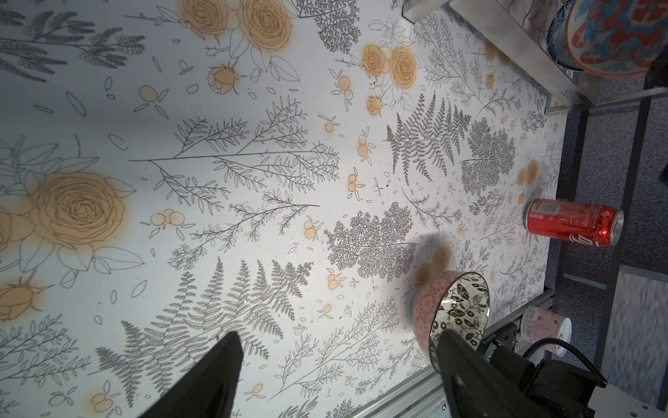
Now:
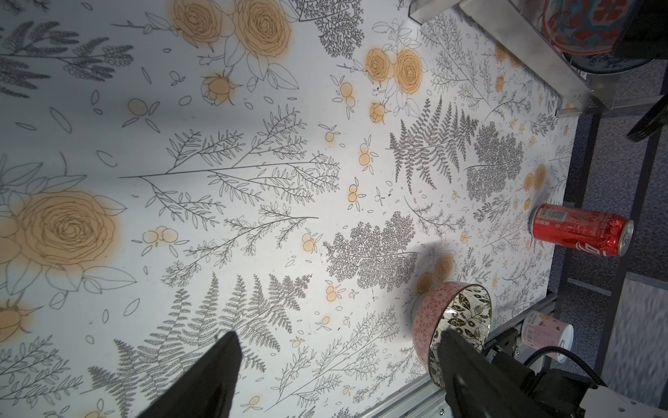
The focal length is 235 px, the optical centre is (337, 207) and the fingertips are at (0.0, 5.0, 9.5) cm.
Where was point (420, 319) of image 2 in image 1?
[419, 307]
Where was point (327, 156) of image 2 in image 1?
[327, 146]
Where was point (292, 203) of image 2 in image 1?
[294, 191]
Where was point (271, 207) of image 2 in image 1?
[273, 194]
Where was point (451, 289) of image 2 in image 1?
[450, 277]
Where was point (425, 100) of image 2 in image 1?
[419, 95]
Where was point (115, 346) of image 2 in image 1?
[122, 327]
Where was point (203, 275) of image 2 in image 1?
[208, 258]
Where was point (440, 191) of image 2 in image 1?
[436, 183]
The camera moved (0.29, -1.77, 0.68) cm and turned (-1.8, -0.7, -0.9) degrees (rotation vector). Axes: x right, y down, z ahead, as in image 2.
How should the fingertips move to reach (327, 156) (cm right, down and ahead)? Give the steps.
In image 1: (327, 146)
Lens distortion: small
With the camera's turn undone = (327, 146) rotated by (1.8, 0.7, 0.9) degrees = (331, 138)
Parallax in y = 138 − 156 = -18 px
Pixels from centre = 138 − 207 = -69 px
Depth = (focal length × move down − pixels from centre × move ahead) ÷ parallax = (235 × (-1.77) − (-69) × 0.68) ÷ (-18) = (-415.95 − (-46.92)) ÷ (-18) = -369.03 ÷ (-18) = 20.5 cm
Right of the camera ≈ -0.8 cm
Down from the camera ≈ -4.2 cm
From the fingertips = (right, down, depth) − fingertips = (-0.8, -4.2, 20.5) − (0.0, 5.0, 9.5) = (-0.8, -9.2, 11.0) cm
If I closed now, would that point be between the fingertips? no
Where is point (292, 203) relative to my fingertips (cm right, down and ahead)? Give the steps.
In image 1: (294, 191)
Lens distortion: small
With the camera's turn undone = (294, 191) rotated by (1.8, 0.7, 0.9) degrees = (297, 183)
Parallax in y = 183 − 203 = -20 px
Pixels from centre = 183 − 207 = -24 px
Depth = (focal length × move down − pixels from centre × move ahead) ÷ parallax = (235 × (-1.77) − (-24) × 0.68) ÷ (-20) = (-415.95 − (-16.32)) ÷ (-20) = -399.63 ÷ (-20) = 20.0 cm
Right of the camera = (x − centre x) × depth ÷ focal length = (292 − 337) × 20.0 ÷ 235 = -3.8 cm
Down from the camera = (y − centre y) × depth ÷ focal length = (203 − 207) × 20.0 ÷ 235 = -0.3 cm
From the fingertips = (right, down, depth) − fingertips = (-3.8, -0.3, 20.0) − (0.0, 5.0, 9.5) = (-3.8, -5.3, 10.5) cm
If I closed now, would that point be between the fingertips? no
